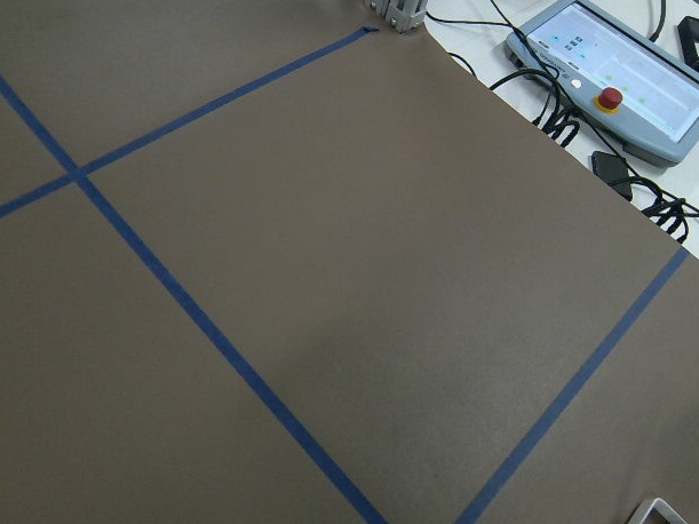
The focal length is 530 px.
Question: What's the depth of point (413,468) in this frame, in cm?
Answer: 36.8 centimetres

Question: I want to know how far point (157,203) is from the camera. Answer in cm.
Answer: 43.4 centimetres

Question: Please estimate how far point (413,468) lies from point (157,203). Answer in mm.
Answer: 286 millimetres

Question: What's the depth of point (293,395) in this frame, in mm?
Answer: 378 millimetres

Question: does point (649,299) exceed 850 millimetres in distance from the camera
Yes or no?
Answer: No

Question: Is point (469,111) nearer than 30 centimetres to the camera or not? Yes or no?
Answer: No

